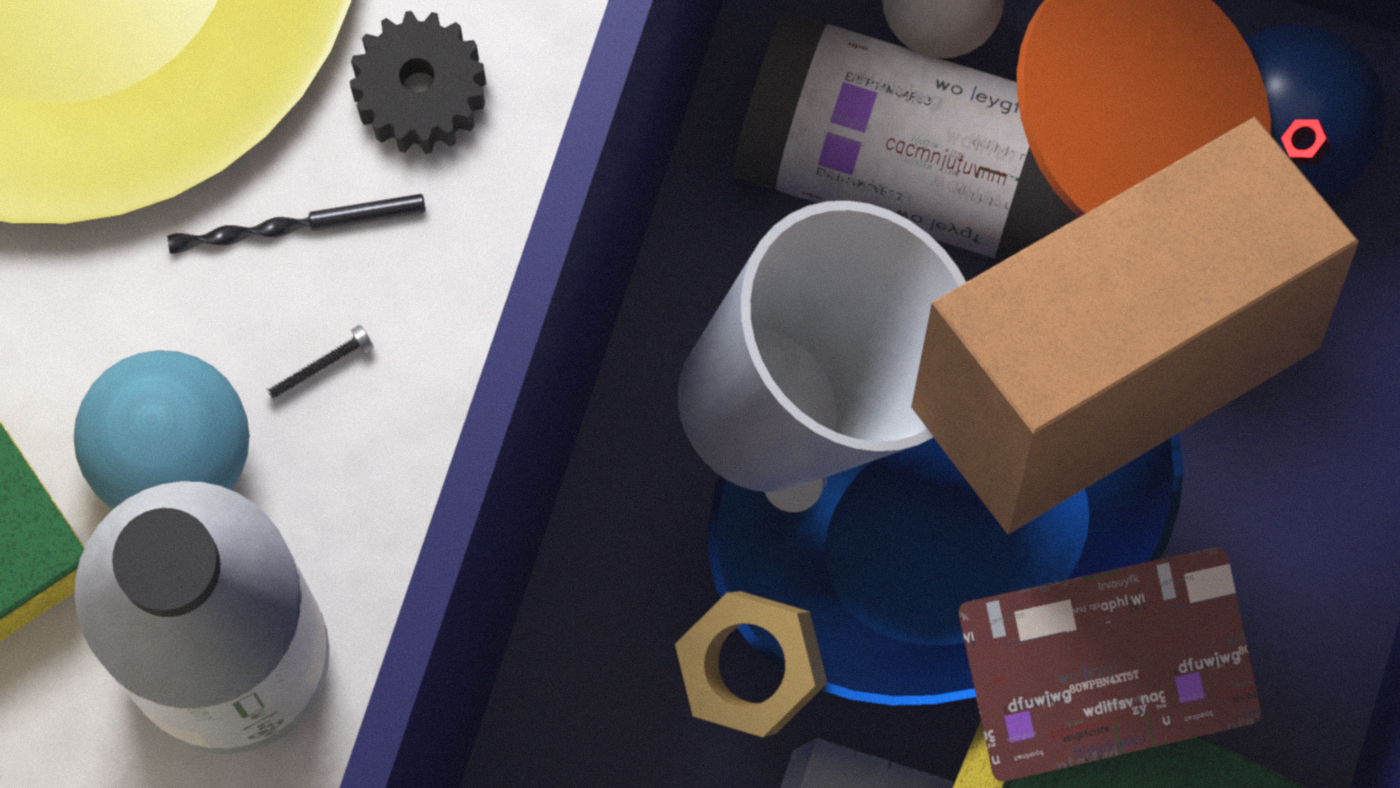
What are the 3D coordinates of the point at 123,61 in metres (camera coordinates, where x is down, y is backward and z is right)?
(-0.112, -1.485, -0.194)

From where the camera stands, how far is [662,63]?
1.350 metres

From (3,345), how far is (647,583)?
0.229 m

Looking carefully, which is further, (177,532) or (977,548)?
(977,548)

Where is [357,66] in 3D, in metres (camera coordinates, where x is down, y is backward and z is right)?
(-0.109, -1.471, -0.114)

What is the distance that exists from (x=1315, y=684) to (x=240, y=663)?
14.24 inches

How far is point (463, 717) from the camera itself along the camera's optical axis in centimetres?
137.4

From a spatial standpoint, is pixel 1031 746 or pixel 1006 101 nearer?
pixel 1031 746

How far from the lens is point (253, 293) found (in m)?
1.472

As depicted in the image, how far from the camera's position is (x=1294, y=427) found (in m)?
1.460

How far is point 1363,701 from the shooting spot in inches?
56.72

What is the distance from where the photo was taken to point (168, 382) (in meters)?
1.411

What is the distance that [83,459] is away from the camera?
1.419m

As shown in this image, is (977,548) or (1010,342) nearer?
(1010,342)

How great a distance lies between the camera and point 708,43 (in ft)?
4.870

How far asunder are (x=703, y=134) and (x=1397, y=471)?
0.257 metres

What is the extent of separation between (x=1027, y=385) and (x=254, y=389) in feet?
1.080
